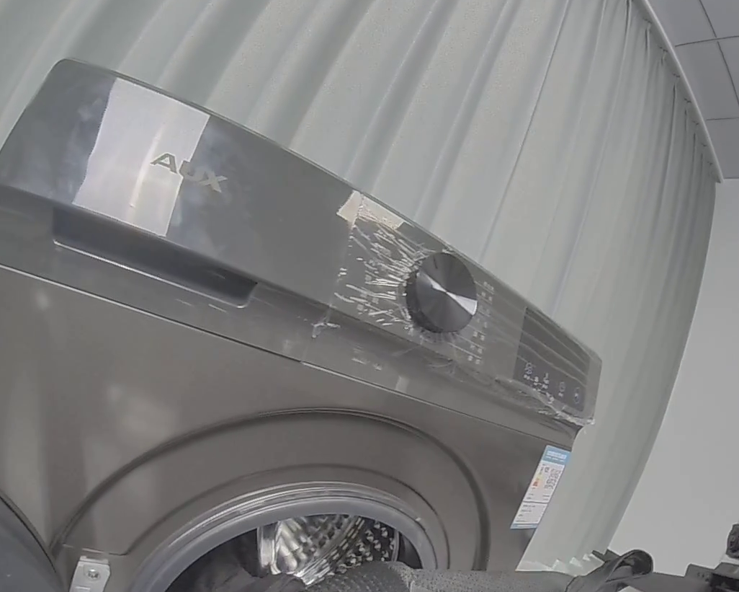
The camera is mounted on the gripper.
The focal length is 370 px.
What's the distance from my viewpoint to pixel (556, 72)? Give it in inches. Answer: 46.3 in
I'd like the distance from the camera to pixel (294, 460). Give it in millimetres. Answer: 252 mm
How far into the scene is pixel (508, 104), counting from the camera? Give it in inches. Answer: 42.1 in
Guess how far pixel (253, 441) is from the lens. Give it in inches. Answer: 9.3 in
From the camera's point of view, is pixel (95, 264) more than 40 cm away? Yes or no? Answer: no
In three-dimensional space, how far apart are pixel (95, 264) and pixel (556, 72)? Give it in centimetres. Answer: 148.6 cm
